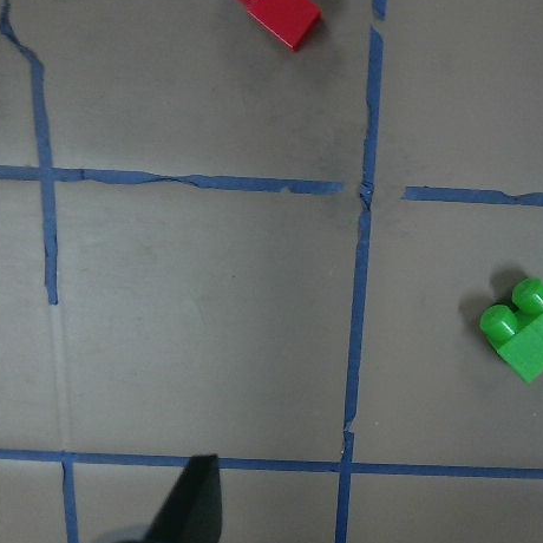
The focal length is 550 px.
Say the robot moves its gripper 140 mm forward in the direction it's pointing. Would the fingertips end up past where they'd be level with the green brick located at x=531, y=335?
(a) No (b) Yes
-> a
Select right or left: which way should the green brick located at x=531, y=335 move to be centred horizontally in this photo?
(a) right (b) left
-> b
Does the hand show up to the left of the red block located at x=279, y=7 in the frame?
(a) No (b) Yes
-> a
